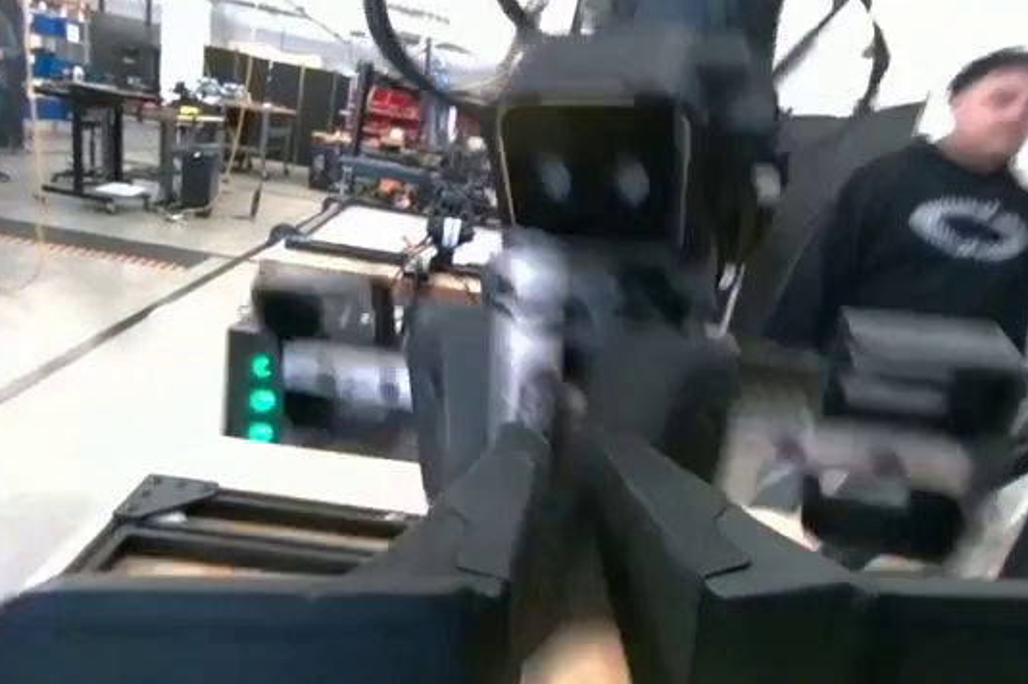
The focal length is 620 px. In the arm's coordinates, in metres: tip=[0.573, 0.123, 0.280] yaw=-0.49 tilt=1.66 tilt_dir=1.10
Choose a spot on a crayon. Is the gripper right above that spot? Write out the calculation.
Crayon: at (521, 364)
Going straight down, the gripper lands at: (559, 524)
Offset right in the picture ≈ -0.010 m
Offset up in the picture ≈ 0.027 m
Picture right, in the arm's axes = (cos(yaw), sin(yaw)) = (cos(-0.49), sin(-0.49)) = (0.882, -0.471)
Picture up, in the arm's axes = (-sin(yaw), cos(yaw)) = (0.471, 0.882)
Move = offset right × picture right + offset up × picture up = -0.010 × (0.882, -0.471) + 0.027 × (0.471, 0.882) = (0.004, 0.029) m
Target = tip + move = (0.573, 0.123) + (0.004, 0.029) = (0.577, 0.152) m
Length of the move = √(0.004² + 0.029²) = 0.029 m
Lined up (within 0.02 m)? 0.029 ≥ 0.02, so no
